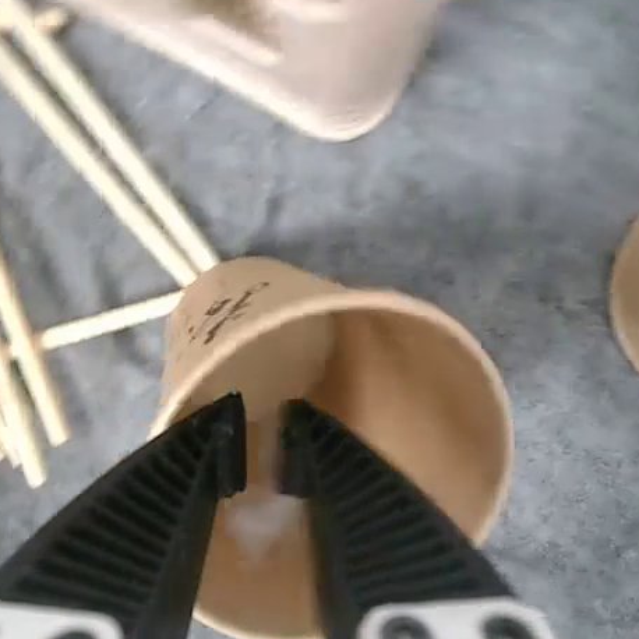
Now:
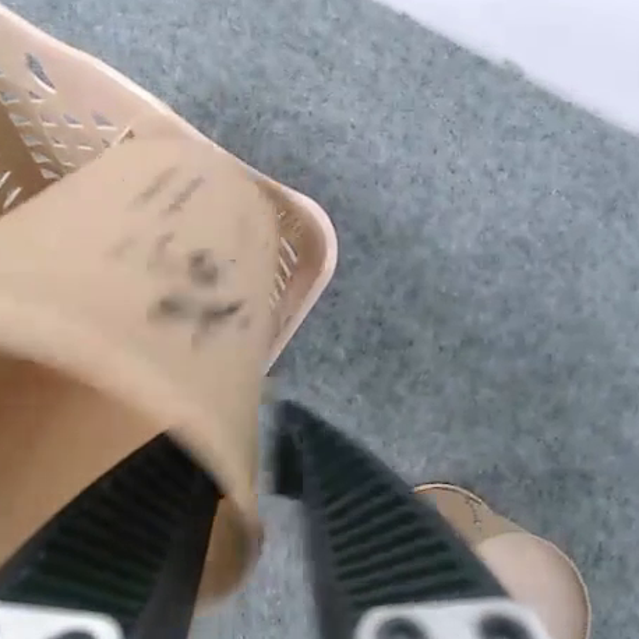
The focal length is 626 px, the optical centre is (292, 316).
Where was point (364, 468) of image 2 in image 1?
on the gripper
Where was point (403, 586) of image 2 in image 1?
on the gripper
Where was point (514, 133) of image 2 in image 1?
out of view
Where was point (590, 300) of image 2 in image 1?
out of view
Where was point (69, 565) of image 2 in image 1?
on the gripper
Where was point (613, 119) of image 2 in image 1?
out of view
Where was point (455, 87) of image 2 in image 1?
out of view
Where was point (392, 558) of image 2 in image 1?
on the gripper
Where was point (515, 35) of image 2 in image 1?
out of view
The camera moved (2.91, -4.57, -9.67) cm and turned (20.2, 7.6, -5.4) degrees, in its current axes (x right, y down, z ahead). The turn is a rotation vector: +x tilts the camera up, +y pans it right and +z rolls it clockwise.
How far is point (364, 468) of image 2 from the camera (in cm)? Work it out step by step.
Match in image 1: it moves with the camera, so can't triangulate
Depth ~ 11.0 cm
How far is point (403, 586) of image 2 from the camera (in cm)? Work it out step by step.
Match in image 1: it moves with the camera, so can't triangulate
Depth ~ 8.5 cm
